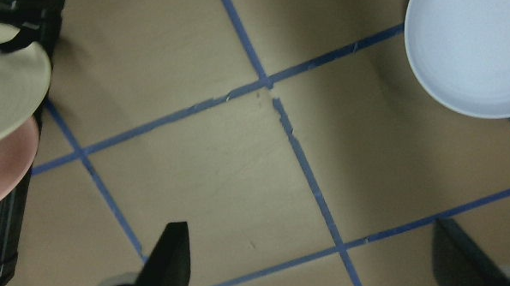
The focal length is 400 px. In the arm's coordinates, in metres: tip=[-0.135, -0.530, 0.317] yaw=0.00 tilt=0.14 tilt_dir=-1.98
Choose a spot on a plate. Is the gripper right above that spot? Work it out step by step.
Plate: pixel (477, 29)
Going straight down, the gripper lands at: (303, 68)
Offset right in the image ≈ 0.196 m
Offset up in the image ≈ 0.043 m
Image right, in the arm's axes = (cos(yaw), sin(yaw)) = (cos(0.00), sin(0.00)) = (1.000, 0.000)
Image up, in the arm's axes = (-sin(yaw), cos(yaw)) = (0.000, 1.000)
Move = offset right · image right + offset up · image up = 0.196 · (1.000, 0.000) + 0.043 · (0.000, 1.000) = (0.196, 0.043) m
Goal = tip + move = (-0.135, -0.530) + (0.196, 0.043) = (0.061, -0.487) m
Length of the move = √(0.196² + 0.043²) = 0.201 m
Lined up (within 0.02 m)? 0.201 ≥ 0.02, so no
